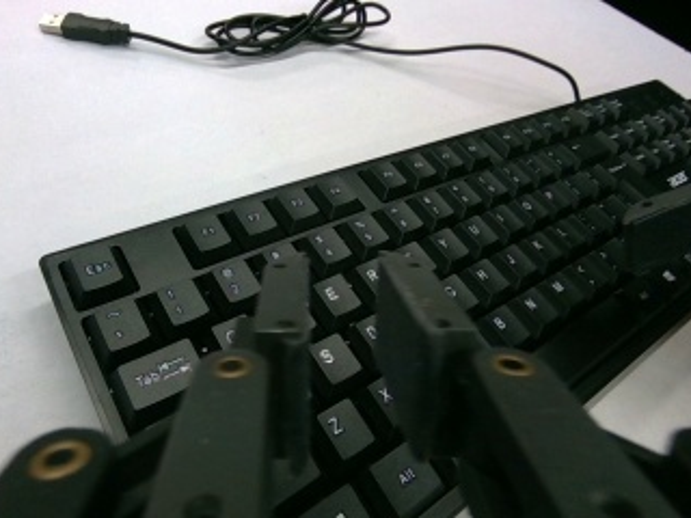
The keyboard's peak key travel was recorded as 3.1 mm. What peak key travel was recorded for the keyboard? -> The recorded peak key travel was 3.1 mm.
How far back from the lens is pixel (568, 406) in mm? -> 63 millimeters.
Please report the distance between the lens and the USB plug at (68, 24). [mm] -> 240 millimeters.
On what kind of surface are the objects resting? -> They are resting on a plain, whitish flat surface.
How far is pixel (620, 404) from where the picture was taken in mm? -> 194 millimeters.
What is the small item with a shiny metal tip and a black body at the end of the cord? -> A USB plug.
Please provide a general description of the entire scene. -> A black wired computer keyboard lies diagonally across the view, with its cable bundled behind it and ending in a connector at the upper left. The dark jaws of a gripper extend over the keys from the bottom of the image.
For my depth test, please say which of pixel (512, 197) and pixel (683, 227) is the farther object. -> Pixel (512, 197).
